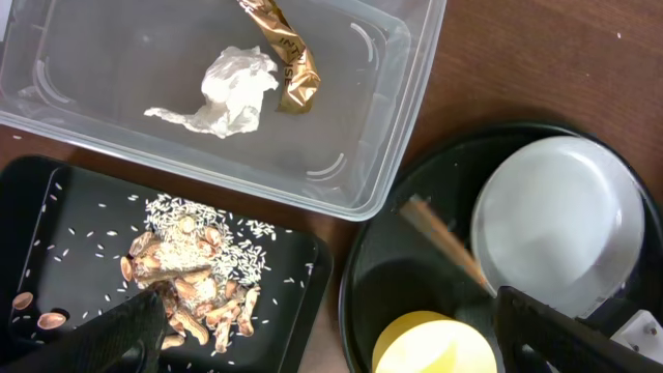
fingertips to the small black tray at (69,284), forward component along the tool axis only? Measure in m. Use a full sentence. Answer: In the pointing direction, the distance still to close between the jaws and the small black tray at (69,284) is 0.164 m.
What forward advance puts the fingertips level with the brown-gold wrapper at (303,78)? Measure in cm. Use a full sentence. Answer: Along where the gripper points, the separation between its tips and the brown-gold wrapper at (303,78) is 22.6 cm.
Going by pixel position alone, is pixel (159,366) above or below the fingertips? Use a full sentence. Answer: Pixel (159,366) appears below the fingertips in the image.
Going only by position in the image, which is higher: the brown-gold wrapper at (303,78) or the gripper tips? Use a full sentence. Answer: In the image, the brown-gold wrapper at (303,78) appears higher than the gripper tips.
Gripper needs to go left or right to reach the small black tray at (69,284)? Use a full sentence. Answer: With the gripper as reference, the small black tray at (69,284) sits to the left.
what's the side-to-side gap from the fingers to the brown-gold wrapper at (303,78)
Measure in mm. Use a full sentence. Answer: With respect to the gripper tips, the lateral displacement of the brown-gold wrapper at (303,78) is 25 mm left.
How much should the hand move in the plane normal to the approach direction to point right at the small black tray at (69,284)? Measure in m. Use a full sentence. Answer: Aligning the claw with the small black tray at (69,284) in the tool frame takes 0.241 m left and 0.143 m down.
